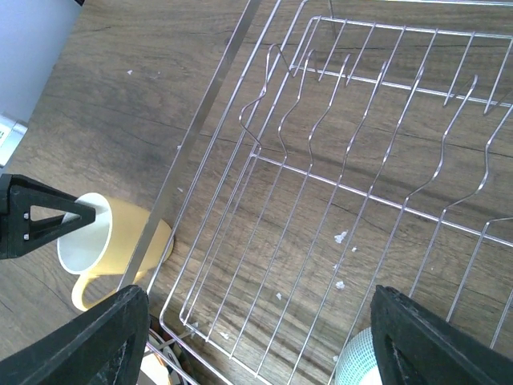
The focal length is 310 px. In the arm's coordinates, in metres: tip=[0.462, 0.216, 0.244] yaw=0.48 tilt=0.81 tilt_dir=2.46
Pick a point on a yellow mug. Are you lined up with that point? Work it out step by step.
Yellow mug: pixel (122, 226)
Going straight down, the gripper lands at: (351, 292)
Error right in the picture ~ -0.204 m
Error up in the picture ~ 0.061 m
Picture right, in the arm's axes = (cos(yaw), sin(yaw)) = (cos(0.48), sin(0.48)) = (0.887, 0.462)
Picture up, in the arm's axes = (-sin(yaw), cos(yaw)) = (-0.462, 0.887)
Move = error right * picture right + error up * picture up = -0.204 * (0.887, 0.462) + 0.061 * (-0.462, 0.887) = (-0.209, -0.040) m
Target = tip + move = (0.462, 0.216) + (-0.209, -0.040) = (0.253, 0.176) m
Distance to move = sqrt((-0.209)**2 + (-0.040)**2) = 0.213 m
Lined up (within 0.02 m)? 0.213 >= 0.02, so no
